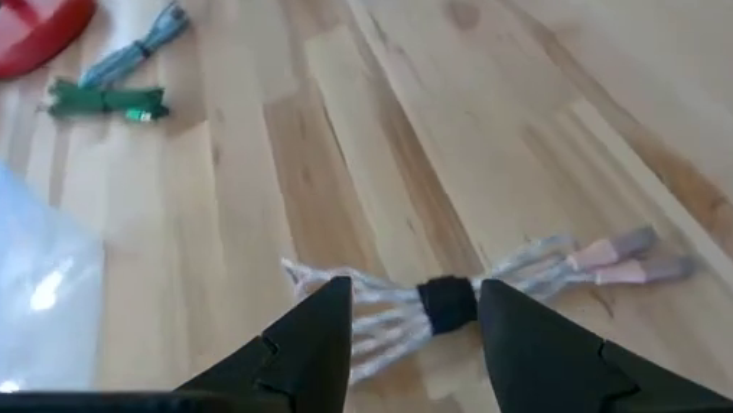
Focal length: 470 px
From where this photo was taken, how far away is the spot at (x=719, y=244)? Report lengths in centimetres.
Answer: 18.7cm.
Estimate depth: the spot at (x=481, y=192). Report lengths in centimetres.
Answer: 24.2cm.
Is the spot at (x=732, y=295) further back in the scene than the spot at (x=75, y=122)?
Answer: No.
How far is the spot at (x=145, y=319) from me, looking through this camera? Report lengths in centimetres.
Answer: 27.5cm.
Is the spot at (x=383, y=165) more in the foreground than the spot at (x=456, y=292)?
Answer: No.
